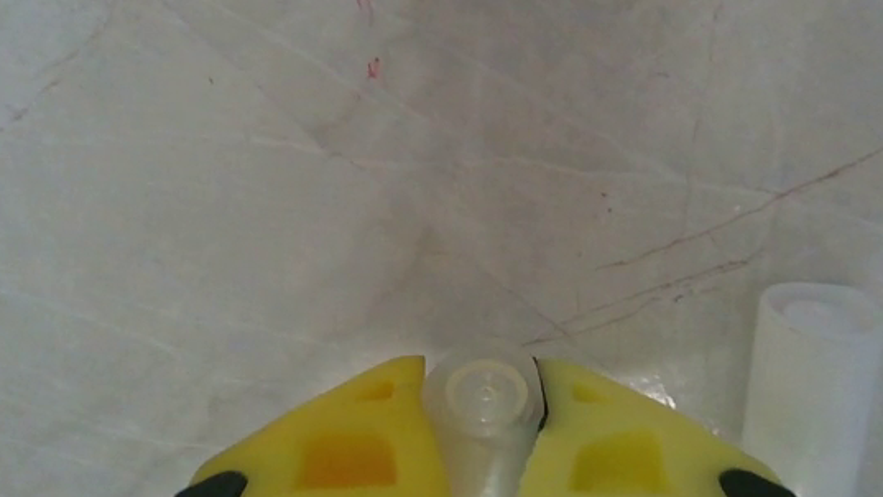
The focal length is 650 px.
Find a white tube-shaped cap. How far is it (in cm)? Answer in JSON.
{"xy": [811, 385], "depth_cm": 8.8}
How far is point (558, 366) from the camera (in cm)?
8.8
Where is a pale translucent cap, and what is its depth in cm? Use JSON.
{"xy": [487, 390], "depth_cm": 8.0}
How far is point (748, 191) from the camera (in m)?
0.091
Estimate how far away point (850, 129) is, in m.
0.087
